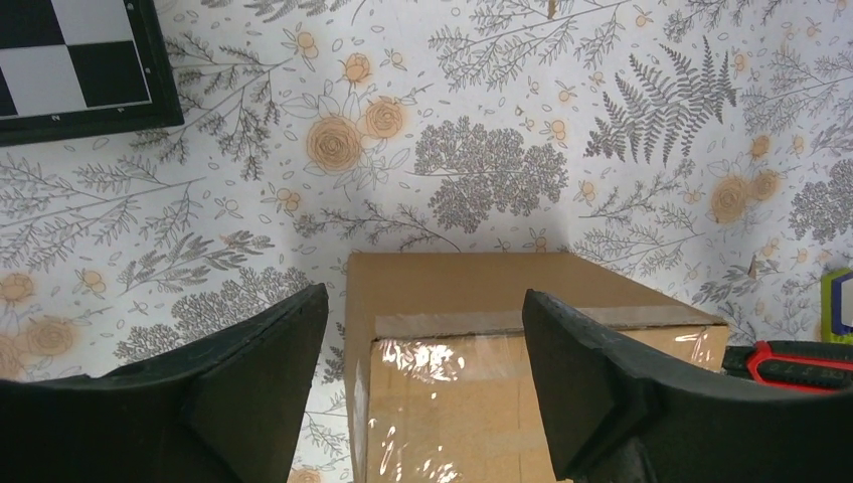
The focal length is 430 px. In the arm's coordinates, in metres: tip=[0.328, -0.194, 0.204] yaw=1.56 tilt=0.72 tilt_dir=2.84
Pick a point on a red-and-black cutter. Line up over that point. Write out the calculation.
Red-and-black cutter: at (804, 366)
Spot straight below the gripper: (364, 224)
Error right in the image ≈ 0.213 m
Error up in the image ≈ -0.059 m
Image right, in the arm's axes = (cos(yaw), sin(yaw)) = (cos(1.56), sin(1.56)) = (0.011, 1.000)
Image up, in the arm's axes = (-sin(yaw), cos(yaw)) = (-1.000, 0.011)
Move = error right × image right + error up × image up = 0.213 × (0.011, 1.000) + (-0.059) × (-1.000, 0.011) = (0.061, 0.212) m
Goal = tip + move = (0.328, -0.194) + (0.061, 0.212) = (0.389, 0.018) m
Distance to move = √(0.061² + 0.212²) = 0.221 m
Lined up before moving (within 0.02 m)? 0.221 ≥ 0.02, so no
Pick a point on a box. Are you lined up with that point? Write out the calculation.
Box: at (443, 407)
Spot straight below the gripper: (364, 224)
Error right in the image ≈ 0.020 m
Error up in the image ≈ -0.066 m
Image right, in the arm's axes = (cos(yaw), sin(yaw)) = (cos(1.56), sin(1.56)) = (0.011, 1.000)
Image up, in the arm's axes = (-sin(yaw), cos(yaw)) = (-1.000, 0.011)
Move = error right × image right + error up × image up = 0.020 × (0.011, 1.000) + (-0.066) × (-1.000, 0.011) = (0.066, 0.019) m
Goal = tip + move = (0.328, -0.194) + (0.066, 0.019) = (0.394, -0.175) m
Distance to move = √(0.066² + 0.019²) = 0.069 m
Lined up (within 0.02 m)? 0.069 ≥ 0.02, so no
